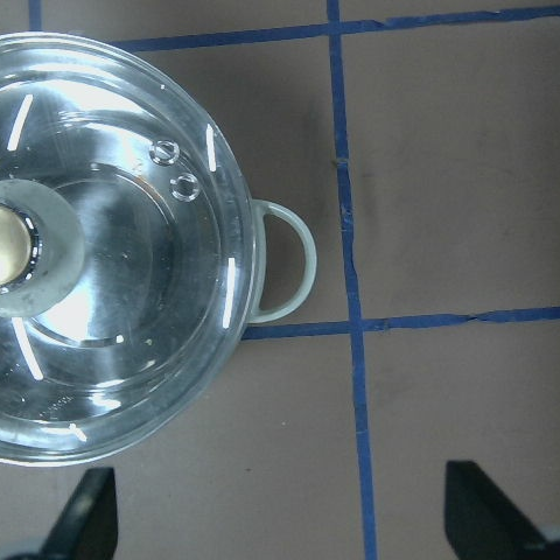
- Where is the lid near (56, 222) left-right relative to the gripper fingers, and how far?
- Left 10.2 centimeters
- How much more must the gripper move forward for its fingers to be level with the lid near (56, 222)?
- 11.5 centimeters
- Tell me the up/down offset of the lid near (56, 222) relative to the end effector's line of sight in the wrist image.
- Up 7.7 centimeters
